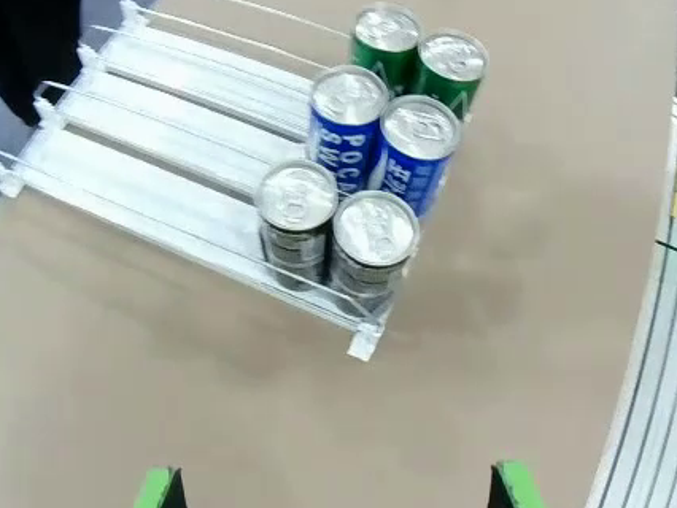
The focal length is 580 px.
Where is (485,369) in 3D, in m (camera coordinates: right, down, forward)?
(0.121, 0.094, 0.454)

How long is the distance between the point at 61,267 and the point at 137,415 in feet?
0.49

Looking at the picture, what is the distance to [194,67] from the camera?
1.799 ft

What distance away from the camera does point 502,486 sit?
126 millimetres

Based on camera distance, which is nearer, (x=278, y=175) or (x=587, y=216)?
(x=278, y=175)

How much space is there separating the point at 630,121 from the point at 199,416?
1.764ft

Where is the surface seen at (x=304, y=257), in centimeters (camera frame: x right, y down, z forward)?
(-2.3, 0.3, 39.0)

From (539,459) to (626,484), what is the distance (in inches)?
8.44

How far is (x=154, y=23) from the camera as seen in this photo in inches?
22.75

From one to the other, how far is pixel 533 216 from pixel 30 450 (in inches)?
19.14

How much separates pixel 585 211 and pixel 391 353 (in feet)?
0.79

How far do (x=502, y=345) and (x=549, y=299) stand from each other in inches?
2.52

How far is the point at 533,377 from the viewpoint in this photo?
0.45m

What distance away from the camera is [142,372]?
433 millimetres

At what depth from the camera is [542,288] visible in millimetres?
486

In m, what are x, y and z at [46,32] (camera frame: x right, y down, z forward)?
(-0.610, -0.478, 1.040)

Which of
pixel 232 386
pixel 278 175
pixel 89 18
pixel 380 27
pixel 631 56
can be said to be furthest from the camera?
pixel 89 18

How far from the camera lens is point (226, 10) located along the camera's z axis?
58.9 centimetres

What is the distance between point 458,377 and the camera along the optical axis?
0.45 m

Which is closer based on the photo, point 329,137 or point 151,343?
point 329,137

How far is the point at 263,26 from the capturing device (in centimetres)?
58.2

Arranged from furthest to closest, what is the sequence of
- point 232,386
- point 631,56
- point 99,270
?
point 631,56, point 99,270, point 232,386
